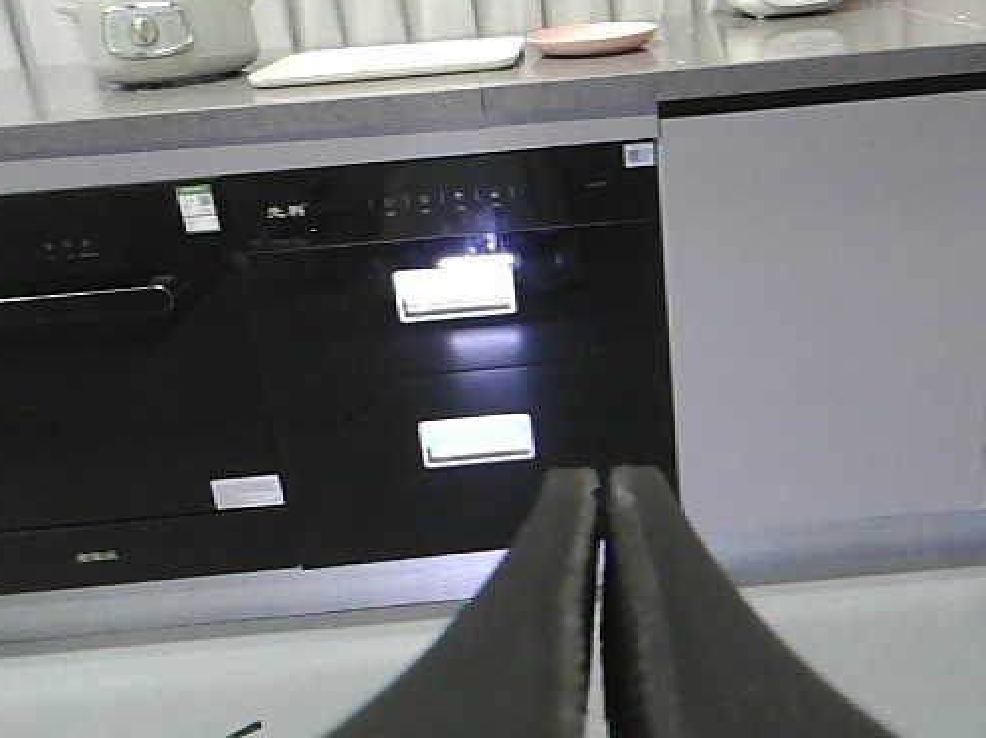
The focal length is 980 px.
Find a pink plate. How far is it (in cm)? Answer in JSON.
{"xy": [602, 38], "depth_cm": 139.7}
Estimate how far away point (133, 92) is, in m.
1.45
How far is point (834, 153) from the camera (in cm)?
131.8
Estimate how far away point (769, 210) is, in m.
1.35
